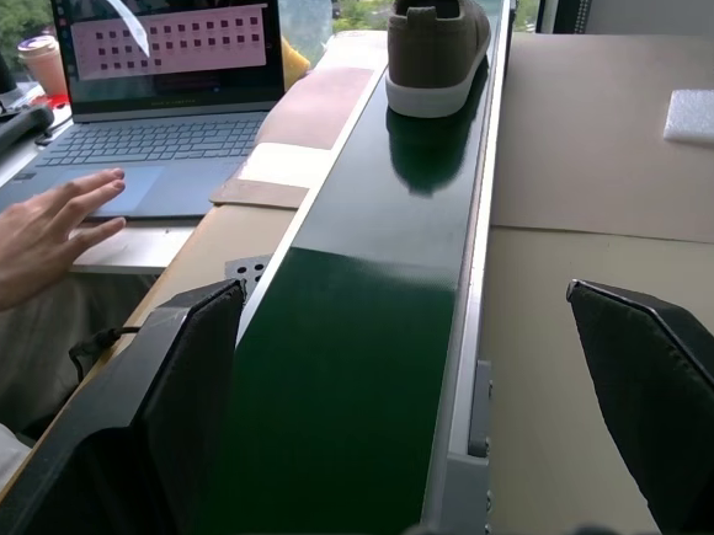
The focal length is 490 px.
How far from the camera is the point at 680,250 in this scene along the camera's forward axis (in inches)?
10.65

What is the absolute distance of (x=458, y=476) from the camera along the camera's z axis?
5.14 inches

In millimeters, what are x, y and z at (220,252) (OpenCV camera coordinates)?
(-85, -9, 307)

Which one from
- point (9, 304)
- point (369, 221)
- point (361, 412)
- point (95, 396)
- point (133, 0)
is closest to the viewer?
point (95, 396)

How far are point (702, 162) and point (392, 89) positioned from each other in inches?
8.92

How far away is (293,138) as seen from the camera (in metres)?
0.395

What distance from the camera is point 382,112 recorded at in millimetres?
312

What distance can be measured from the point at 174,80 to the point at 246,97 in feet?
0.299

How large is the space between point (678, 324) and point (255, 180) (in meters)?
0.316

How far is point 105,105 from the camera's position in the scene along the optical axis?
2.001 ft

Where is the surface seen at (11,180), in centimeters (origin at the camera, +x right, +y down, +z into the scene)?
(-37.8, -9.6, 53.3)

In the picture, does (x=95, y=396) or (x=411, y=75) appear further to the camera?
(x=411, y=75)

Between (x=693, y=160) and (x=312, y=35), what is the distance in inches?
19.47

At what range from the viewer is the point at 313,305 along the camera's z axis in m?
0.193

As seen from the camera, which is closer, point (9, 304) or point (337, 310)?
point (337, 310)

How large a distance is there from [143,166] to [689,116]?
0.507 m

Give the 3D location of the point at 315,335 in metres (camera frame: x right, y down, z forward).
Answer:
(-0.015, 0.025, 0.182)

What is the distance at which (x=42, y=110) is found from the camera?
2.044 ft

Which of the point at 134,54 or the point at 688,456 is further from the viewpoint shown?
the point at 134,54

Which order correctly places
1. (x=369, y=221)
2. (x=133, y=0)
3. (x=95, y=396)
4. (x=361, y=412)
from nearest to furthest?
(x=95, y=396) < (x=361, y=412) < (x=369, y=221) < (x=133, y=0)

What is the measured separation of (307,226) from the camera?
23.0 centimetres

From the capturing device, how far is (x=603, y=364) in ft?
0.297

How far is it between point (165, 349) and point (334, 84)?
0.441 meters
